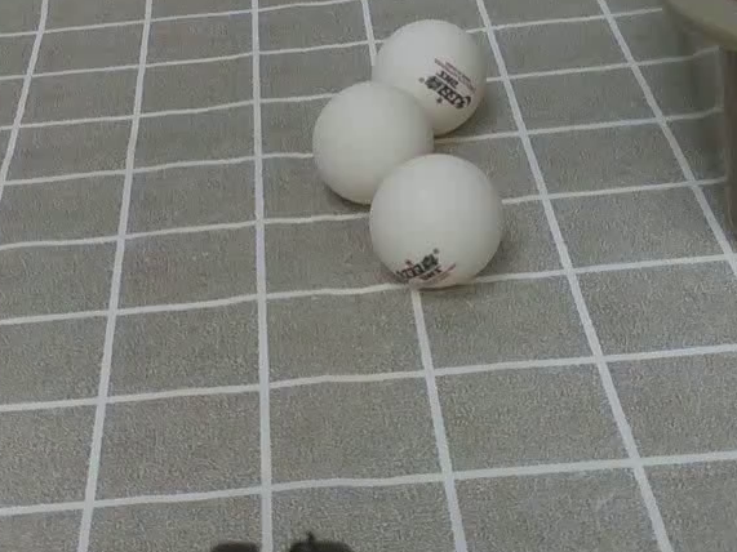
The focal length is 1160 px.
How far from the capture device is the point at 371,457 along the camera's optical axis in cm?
30.6

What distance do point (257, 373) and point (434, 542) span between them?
0.08 meters

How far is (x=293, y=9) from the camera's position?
1.641ft

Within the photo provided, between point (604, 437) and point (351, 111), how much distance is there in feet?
0.45

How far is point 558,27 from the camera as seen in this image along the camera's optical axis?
479 mm

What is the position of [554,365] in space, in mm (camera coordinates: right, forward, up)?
(52, 332, -25)

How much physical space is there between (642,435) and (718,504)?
1.07 inches

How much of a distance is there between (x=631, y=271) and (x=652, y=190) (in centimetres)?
4.3

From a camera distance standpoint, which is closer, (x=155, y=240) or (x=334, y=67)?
(x=155, y=240)

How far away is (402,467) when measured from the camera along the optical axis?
304 millimetres

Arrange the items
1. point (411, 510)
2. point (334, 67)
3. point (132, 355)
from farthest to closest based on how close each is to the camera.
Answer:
1. point (334, 67)
2. point (132, 355)
3. point (411, 510)

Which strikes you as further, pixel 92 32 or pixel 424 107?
pixel 92 32

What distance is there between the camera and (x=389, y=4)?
1.637 feet

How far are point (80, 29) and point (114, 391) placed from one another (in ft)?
0.73

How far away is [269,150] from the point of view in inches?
16.47

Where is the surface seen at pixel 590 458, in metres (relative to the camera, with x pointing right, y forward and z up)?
(0.057, 0.305, -0.047)

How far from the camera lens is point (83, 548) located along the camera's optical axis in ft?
0.93

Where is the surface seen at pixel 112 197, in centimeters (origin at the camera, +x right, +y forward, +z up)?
(-8.8, 39.8, 2.7)

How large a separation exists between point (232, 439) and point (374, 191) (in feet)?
0.36

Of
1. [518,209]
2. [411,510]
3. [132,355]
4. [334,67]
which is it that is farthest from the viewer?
[334,67]

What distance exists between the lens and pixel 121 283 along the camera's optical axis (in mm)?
363

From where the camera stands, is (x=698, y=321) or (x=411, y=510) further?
(x=698, y=321)

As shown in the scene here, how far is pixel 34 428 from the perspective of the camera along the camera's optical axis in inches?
12.43
